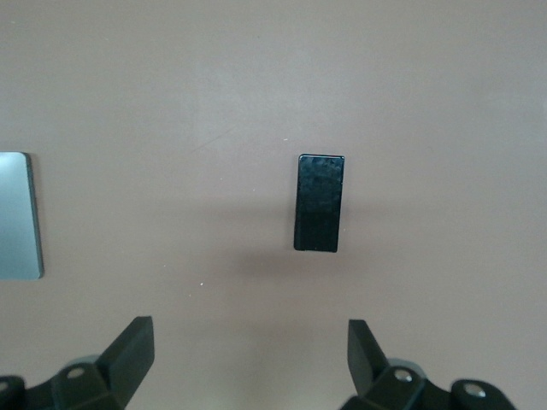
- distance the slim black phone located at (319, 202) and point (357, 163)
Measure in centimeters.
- Straight line: 8.8 cm.
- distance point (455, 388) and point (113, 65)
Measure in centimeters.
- Straight line: 57.4 cm.
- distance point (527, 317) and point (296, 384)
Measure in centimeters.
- Straight line: 42.5 cm.
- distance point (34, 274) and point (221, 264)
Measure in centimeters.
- Straight line: 31.4 cm.
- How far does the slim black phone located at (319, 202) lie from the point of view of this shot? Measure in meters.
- Roughly 0.534 m from the viewpoint.
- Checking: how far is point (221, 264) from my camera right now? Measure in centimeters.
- I'd estimate 55.6 cm.
